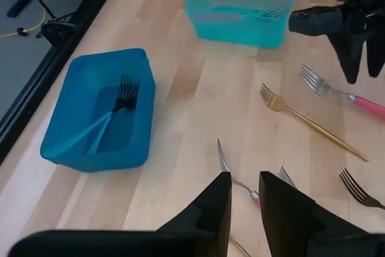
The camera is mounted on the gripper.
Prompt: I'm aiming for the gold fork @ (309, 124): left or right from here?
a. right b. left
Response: a

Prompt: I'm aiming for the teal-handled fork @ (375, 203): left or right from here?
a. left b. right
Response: b

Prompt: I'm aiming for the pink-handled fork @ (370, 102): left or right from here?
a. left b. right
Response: b

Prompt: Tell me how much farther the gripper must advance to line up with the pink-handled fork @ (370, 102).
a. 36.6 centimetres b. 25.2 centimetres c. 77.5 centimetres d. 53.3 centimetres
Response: b

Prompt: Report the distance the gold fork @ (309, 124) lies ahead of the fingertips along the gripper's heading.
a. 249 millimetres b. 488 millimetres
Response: a

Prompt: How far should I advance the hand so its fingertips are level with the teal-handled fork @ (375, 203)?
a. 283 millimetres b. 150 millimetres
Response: b

